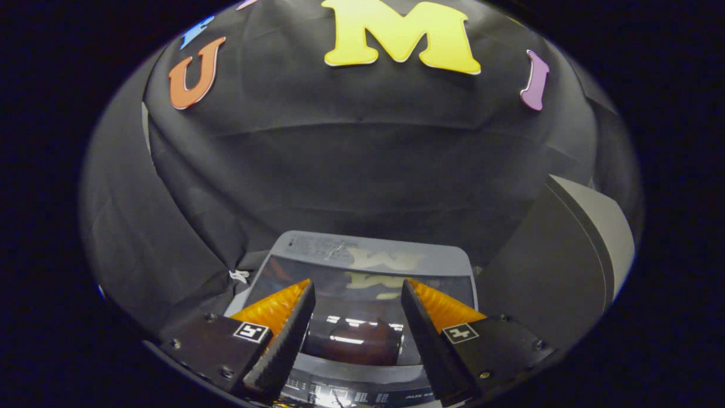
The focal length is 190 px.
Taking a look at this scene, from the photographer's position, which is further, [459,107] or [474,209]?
[474,209]

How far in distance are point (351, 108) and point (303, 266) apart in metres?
0.402

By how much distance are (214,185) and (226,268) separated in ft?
1.882

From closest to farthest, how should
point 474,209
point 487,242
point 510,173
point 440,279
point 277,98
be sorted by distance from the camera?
1. point 440,279
2. point 277,98
3. point 510,173
4. point 474,209
5. point 487,242

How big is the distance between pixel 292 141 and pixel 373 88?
0.262 metres

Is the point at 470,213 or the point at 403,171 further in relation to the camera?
the point at 470,213

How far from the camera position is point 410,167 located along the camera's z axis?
20.54 inches

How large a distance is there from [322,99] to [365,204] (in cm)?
39.7

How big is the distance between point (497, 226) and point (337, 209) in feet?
2.318

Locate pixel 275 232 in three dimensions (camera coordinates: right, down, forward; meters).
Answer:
(-0.379, 0.142, 0.763)

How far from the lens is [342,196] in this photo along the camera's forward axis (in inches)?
23.90

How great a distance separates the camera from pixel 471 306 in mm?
208

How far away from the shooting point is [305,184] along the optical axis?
575mm

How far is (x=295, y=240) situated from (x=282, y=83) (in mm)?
427

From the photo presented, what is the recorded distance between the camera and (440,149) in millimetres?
476

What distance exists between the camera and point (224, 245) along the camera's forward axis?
0.752 meters

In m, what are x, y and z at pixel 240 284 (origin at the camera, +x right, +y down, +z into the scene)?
(-0.715, 0.532, 0.847)

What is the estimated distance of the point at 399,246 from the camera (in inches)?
11.83

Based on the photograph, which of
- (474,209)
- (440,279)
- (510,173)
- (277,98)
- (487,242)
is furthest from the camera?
(487,242)

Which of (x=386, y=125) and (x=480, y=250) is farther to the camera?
(x=480, y=250)

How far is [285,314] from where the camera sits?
0.091m

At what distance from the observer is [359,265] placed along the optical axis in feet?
0.903

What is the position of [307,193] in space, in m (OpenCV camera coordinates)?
(-0.178, -0.041, 0.601)
